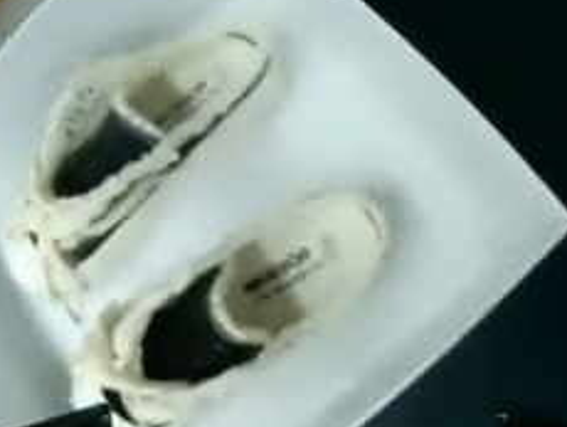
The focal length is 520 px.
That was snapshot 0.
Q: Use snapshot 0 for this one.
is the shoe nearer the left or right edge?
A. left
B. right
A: A. left
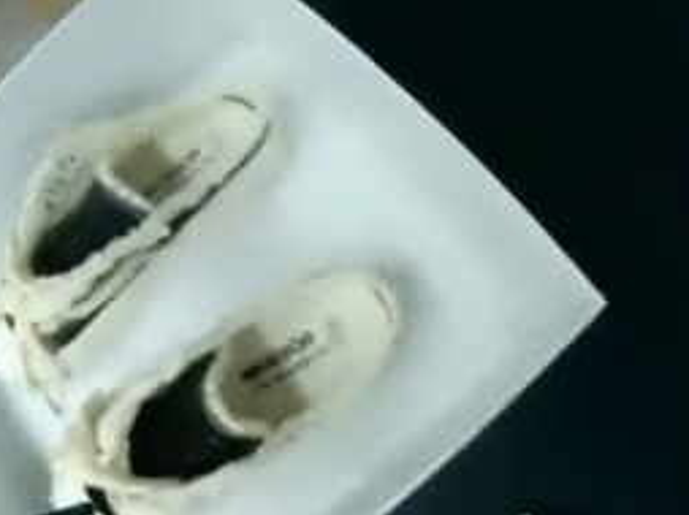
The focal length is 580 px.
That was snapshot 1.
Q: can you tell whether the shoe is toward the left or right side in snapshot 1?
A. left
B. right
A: A. left
